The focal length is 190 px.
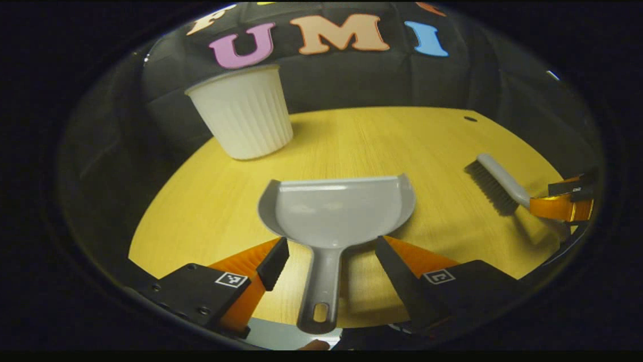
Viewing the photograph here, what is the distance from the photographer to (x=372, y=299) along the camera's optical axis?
0.13m

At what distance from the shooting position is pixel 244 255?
0.11 m

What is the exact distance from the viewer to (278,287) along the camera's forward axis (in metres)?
0.15

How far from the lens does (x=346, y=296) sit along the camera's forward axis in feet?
0.46

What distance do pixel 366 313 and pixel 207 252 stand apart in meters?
0.21

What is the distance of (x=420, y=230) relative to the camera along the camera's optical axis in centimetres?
18.0

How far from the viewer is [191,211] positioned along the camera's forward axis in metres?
0.27

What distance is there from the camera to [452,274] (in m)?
0.06

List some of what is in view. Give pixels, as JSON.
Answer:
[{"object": "small broom", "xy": [498, 179]}, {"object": "grey dustpan", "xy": [338, 210]}, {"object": "yellow desktop", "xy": [364, 137]}]

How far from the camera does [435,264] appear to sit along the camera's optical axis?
81 mm

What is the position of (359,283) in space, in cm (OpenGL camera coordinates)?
(3.6, -11.4, -14.8)

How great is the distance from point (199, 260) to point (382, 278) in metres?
0.23

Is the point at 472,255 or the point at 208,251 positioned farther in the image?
the point at 208,251

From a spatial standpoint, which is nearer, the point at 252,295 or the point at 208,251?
the point at 252,295

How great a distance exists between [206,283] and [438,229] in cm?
22.9

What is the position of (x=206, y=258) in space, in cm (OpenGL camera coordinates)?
(-15.8, -11.9, -18.7)

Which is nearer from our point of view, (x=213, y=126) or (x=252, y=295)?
(x=252, y=295)

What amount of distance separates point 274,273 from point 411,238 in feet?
0.49
